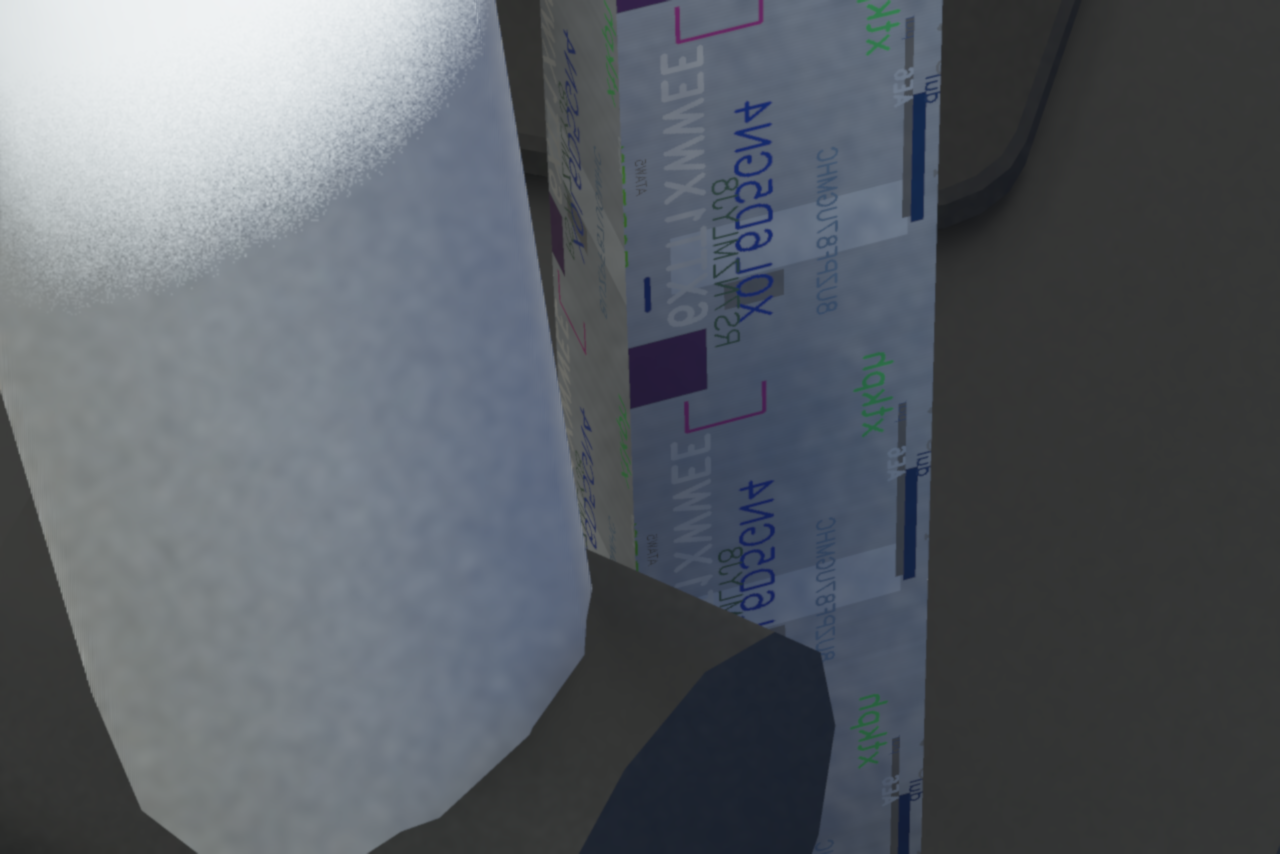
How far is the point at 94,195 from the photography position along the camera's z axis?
560 millimetres

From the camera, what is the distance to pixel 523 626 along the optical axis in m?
0.645

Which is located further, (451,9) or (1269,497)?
(1269,497)

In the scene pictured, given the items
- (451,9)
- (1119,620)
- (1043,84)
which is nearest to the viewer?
(451,9)

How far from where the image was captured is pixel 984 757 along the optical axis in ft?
2.794

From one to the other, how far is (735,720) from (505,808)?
0.041 metres

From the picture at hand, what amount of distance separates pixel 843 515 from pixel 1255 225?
19.6cm

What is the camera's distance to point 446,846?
65.5cm

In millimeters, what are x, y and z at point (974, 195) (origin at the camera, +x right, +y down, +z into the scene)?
(62, -43, 939)

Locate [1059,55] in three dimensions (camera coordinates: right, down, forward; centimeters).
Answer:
(8.0, -7.1, 97.0)

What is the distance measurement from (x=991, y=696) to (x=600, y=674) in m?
0.207

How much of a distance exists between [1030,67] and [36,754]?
13.30 inches

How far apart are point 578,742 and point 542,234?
298mm

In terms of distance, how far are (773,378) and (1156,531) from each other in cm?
16.0

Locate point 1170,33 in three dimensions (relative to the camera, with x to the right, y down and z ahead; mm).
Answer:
(103, -76, 981)

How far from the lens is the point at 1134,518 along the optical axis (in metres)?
0.890

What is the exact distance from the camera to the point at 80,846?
2.229ft

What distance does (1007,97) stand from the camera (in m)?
0.954

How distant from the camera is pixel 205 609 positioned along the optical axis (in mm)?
620

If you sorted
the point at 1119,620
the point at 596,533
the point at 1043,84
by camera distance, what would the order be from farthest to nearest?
the point at 1043,84 → the point at 1119,620 → the point at 596,533

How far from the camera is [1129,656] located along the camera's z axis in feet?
2.844

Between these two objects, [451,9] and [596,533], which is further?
[596,533]
